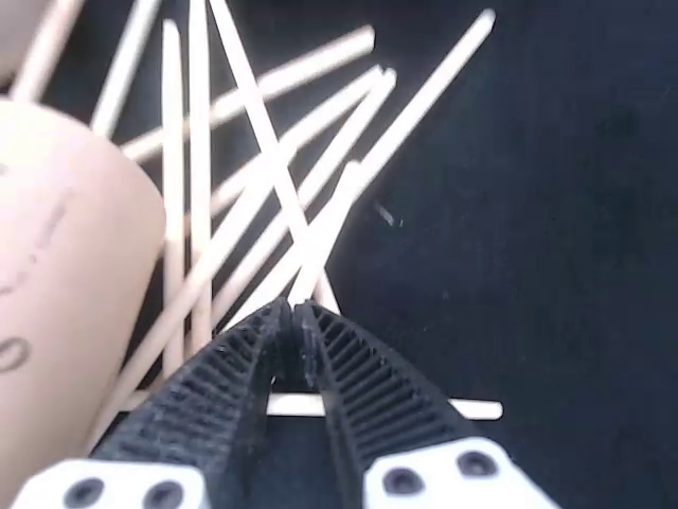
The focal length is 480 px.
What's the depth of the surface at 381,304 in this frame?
Depth: 15.6 cm.

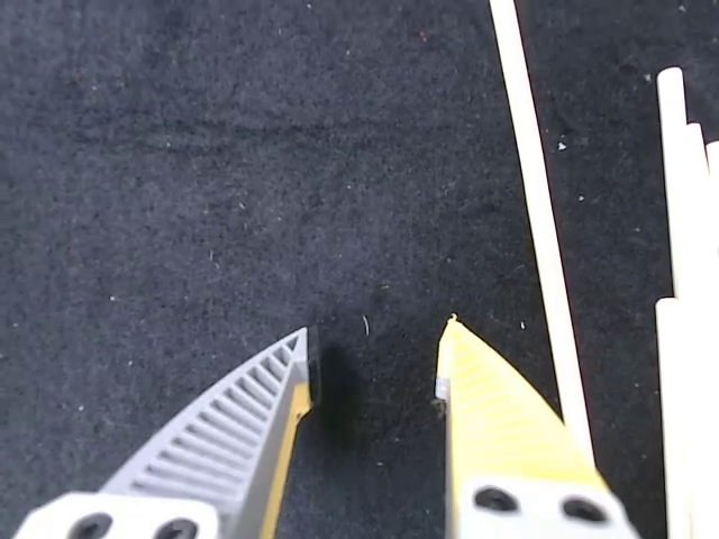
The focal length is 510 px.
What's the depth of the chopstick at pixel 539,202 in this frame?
Depth: 14.1 cm.

